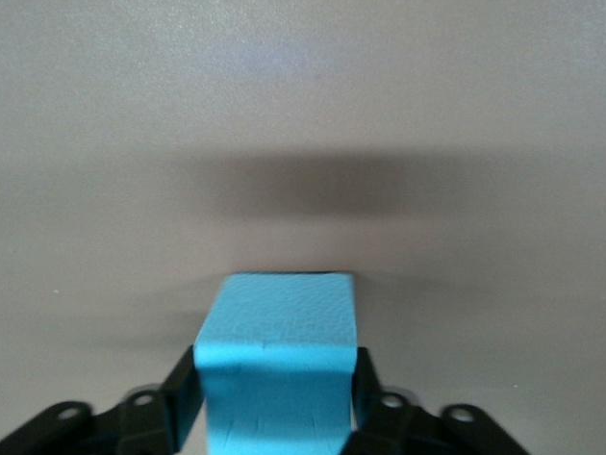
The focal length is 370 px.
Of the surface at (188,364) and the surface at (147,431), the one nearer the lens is the surface at (147,431).
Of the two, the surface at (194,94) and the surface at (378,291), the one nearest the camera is the surface at (194,94).
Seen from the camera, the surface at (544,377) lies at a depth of 214 mm.
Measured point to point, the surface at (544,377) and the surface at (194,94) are 244 mm apart.
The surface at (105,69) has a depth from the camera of 160 mm.
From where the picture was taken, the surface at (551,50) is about 159 mm away.
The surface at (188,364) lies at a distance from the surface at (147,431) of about 43 mm.
